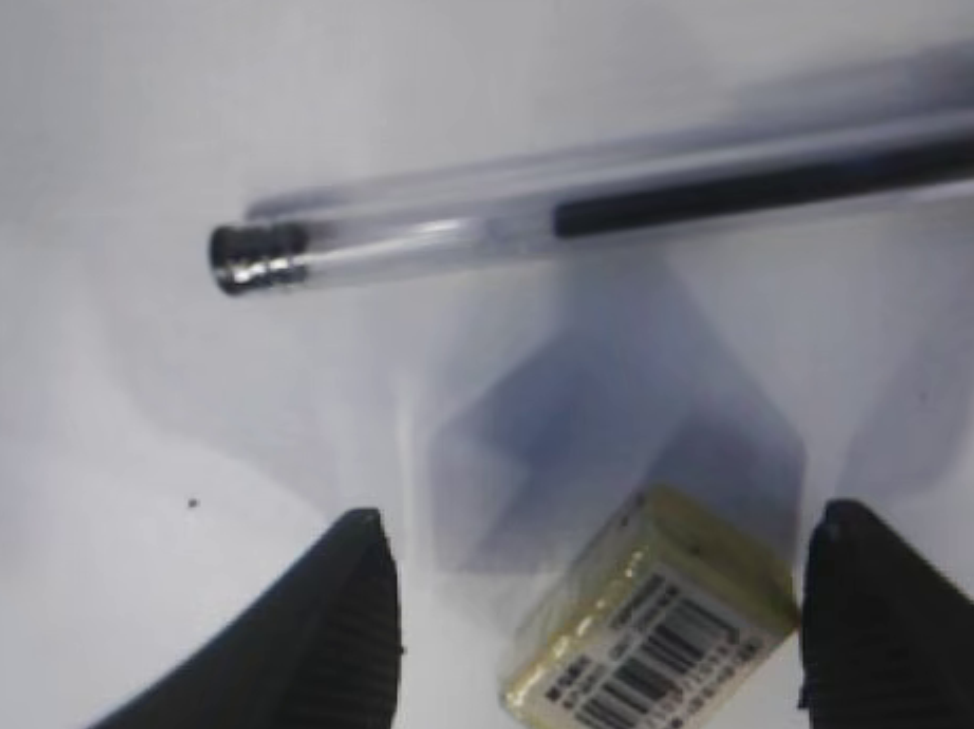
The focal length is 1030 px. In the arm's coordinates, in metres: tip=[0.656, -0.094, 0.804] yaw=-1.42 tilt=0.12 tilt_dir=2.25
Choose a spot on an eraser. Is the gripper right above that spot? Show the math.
Eraser: at (647, 634)
Going straight down, the gripper lands at: (592, 532)
Gap right in the image: about 0.007 m
Gap up in the image: about -0.009 m
Image right, in the arm's axes = (cos(yaw), sin(yaw)) = (cos(-1.42), sin(-1.42)) = (0.150, -0.989)
Image up, in the arm's axes = (-sin(yaw), cos(yaw)) = (0.989, 0.150)
Move = gap right * image right + gap up * image up = 0.007 * (0.150, -0.989) + (-0.009) * (0.989, 0.150) = (-0.008, -0.008) m
Goal = tip + move = (0.656, -0.094) + (-0.008, -0.008) = (0.648, -0.102) m
Distance to move = sqrt((-0.008)^2 + (-0.008)^2) = 0.011 m
Lined up (within 0.02 m)? 0.011 < 0.02, so yes
